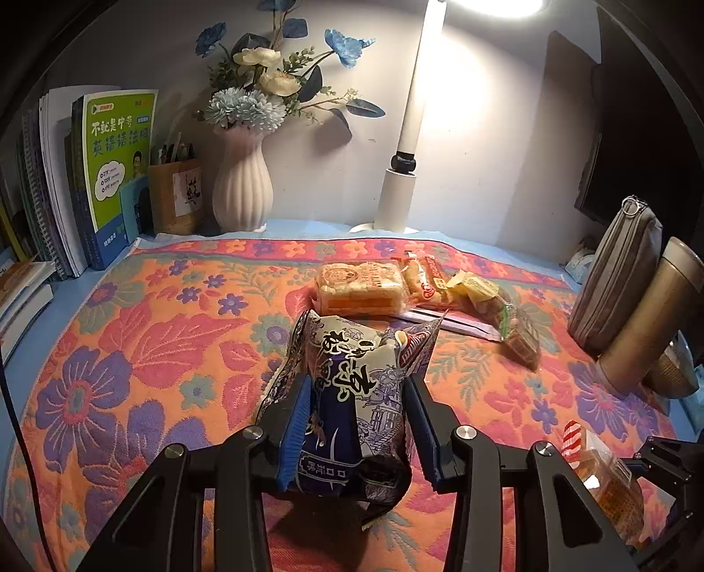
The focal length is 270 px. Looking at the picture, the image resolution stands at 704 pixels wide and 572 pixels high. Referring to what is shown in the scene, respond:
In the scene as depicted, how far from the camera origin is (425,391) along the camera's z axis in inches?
3.97

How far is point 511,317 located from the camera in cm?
23.3

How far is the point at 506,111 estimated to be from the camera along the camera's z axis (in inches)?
12.95

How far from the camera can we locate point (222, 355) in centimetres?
18.6

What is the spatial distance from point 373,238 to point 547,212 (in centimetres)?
43.6

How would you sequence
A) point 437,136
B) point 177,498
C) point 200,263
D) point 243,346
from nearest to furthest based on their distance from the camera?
point 177,498 < point 243,346 < point 200,263 < point 437,136

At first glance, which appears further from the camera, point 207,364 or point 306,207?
point 306,207

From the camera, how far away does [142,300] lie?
0.701 ft

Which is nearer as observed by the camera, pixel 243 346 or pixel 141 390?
pixel 141 390

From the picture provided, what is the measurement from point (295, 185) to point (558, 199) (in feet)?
1.800

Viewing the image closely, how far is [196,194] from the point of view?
349mm

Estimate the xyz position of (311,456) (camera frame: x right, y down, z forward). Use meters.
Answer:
(-0.016, 0.056, 0.093)

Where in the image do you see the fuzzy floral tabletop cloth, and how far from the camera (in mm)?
(132, 352), 164 mm

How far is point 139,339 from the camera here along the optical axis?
0.580 ft

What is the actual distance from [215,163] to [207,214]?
9.0 centimetres

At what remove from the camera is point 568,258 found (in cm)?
52.5

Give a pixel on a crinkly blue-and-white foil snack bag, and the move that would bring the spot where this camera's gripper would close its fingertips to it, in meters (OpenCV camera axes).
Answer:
(352, 396), offset (0.000, -0.001, -0.029)

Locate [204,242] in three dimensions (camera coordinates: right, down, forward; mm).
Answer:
(-194, -89, 306)

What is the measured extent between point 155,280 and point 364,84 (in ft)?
1.305
